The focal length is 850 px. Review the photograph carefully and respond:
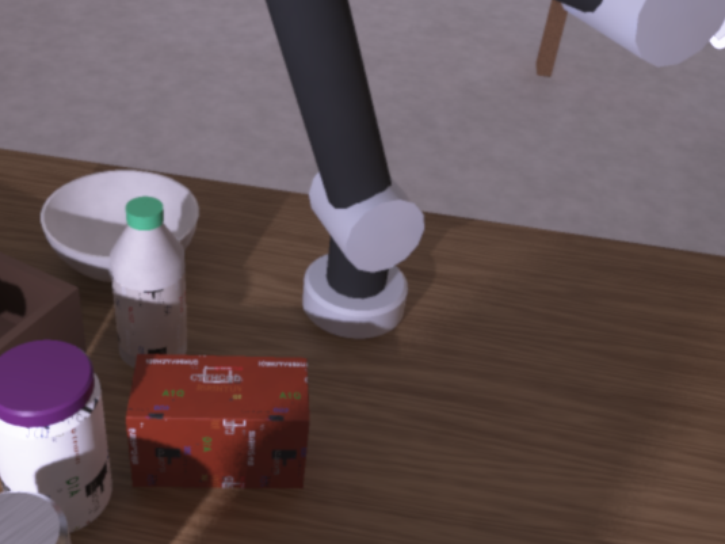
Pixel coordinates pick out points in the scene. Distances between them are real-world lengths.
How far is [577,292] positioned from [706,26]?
39.1 centimetres

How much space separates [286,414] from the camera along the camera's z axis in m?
0.62

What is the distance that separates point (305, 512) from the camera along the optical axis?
65.2cm

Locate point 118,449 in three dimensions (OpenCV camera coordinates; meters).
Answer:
(-0.196, 0.143, 0.677)

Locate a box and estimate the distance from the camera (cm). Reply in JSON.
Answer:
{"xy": [218, 421], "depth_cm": 61.1}

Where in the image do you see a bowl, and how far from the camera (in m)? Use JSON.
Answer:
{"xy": [102, 216], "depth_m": 0.884}

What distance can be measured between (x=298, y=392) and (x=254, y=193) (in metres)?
0.40

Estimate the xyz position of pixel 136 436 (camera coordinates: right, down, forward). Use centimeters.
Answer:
(-16.5, 11.9, 61.4)

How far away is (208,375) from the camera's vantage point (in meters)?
0.64

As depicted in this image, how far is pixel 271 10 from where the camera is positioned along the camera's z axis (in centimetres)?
61.0

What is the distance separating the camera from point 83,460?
1.885ft

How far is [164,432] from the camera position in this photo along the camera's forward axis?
0.61 m

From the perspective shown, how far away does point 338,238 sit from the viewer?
748 mm

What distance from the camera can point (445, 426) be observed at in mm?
736
